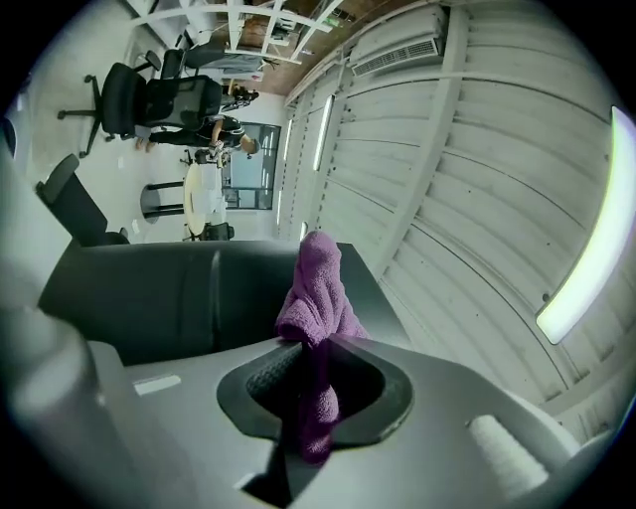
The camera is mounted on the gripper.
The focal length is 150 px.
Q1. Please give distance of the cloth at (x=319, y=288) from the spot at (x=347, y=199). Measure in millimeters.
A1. 2282

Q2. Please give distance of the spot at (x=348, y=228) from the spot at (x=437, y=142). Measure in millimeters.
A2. 1543

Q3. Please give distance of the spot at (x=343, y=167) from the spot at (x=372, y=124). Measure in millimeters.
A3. 776

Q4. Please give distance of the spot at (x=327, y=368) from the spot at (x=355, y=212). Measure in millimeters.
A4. 2137

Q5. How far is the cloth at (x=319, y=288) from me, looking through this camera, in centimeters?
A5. 11.5

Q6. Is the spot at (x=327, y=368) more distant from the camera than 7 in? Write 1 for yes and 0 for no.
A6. 0

